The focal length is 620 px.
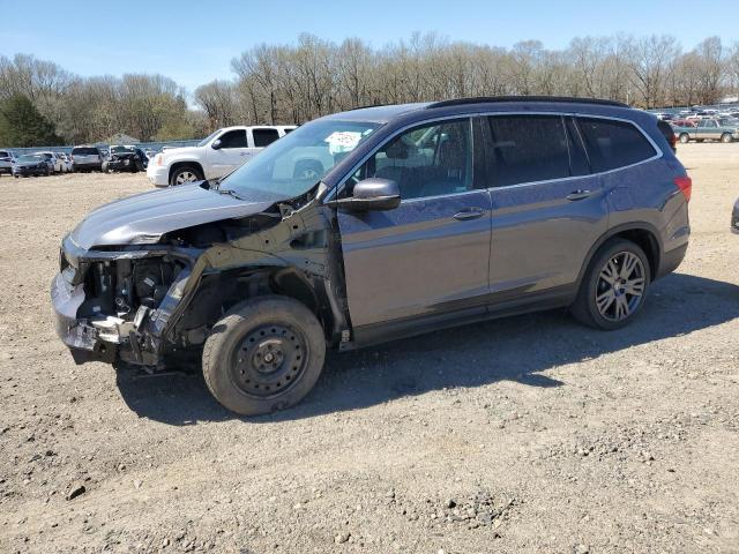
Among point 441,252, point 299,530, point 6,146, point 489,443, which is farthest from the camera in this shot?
point 6,146

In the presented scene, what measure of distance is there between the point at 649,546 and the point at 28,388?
402cm

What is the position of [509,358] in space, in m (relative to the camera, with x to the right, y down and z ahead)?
(1.07, 0.62, 4.76)

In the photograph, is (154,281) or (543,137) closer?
(154,281)

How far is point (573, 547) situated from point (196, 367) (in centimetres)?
251

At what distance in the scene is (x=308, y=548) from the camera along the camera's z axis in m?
2.72

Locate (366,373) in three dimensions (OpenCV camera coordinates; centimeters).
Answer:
(-2, 70, 453)

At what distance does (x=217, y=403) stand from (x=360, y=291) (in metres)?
1.21

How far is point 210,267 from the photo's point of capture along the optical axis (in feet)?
12.2

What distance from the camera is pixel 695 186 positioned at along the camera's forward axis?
15.0m

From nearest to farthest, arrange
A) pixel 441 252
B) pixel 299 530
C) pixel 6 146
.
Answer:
1. pixel 299 530
2. pixel 441 252
3. pixel 6 146

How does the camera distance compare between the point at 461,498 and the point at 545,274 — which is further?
the point at 545,274

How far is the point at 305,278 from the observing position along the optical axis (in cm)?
396

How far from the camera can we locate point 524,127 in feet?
15.4

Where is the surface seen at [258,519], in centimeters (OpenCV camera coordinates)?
(-52, 114, 292)

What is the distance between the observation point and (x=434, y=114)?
439cm

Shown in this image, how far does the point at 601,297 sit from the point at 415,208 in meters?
1.99

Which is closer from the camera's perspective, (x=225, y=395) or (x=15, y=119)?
(x=225, y=395)

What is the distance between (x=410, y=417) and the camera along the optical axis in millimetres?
3893

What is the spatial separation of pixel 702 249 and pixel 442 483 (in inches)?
259

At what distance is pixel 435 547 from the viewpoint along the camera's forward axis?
2695 millimetres

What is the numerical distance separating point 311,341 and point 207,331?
65cm

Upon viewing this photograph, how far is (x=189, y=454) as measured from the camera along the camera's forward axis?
353cm
